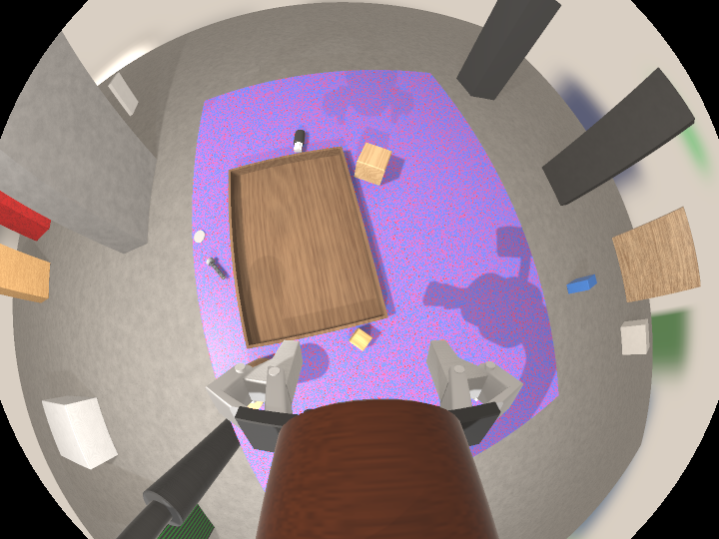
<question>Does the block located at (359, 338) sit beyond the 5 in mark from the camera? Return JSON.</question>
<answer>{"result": true}</answer>
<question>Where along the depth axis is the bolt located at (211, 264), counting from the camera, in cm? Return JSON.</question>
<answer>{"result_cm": 27.2}</answer>
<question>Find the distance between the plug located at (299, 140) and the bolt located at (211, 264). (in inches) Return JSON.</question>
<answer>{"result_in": 8.8}</answer>
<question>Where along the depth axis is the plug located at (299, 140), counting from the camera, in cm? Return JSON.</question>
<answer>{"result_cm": 32.1}</answer>
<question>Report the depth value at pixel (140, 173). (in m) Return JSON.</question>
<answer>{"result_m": 0.979}</answer>
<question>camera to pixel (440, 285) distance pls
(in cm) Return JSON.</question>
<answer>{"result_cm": 31.1}</answer>
